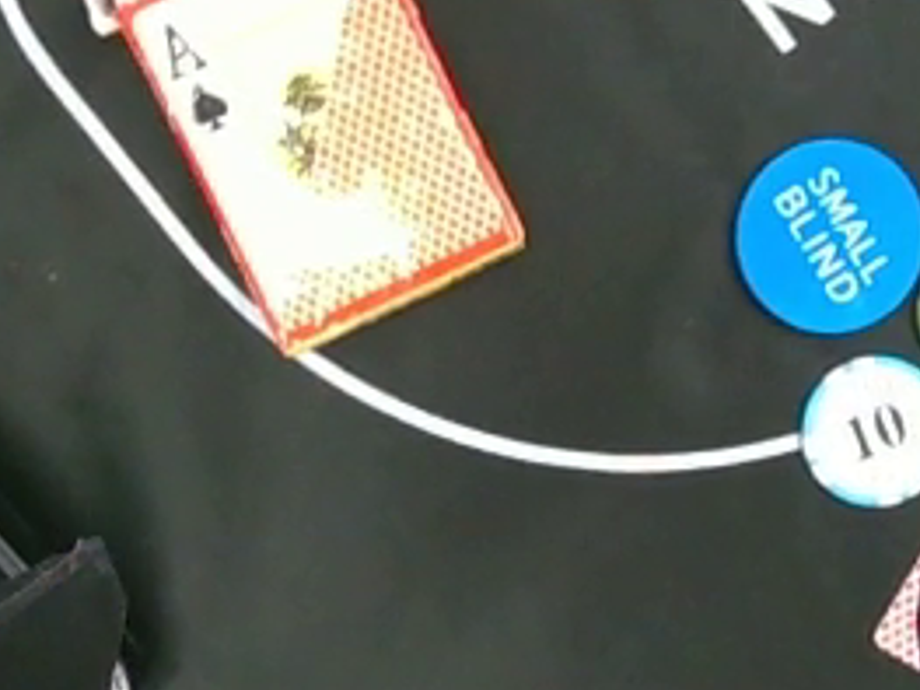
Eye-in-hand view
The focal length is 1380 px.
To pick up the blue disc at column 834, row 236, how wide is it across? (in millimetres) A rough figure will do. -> 50 millimeters
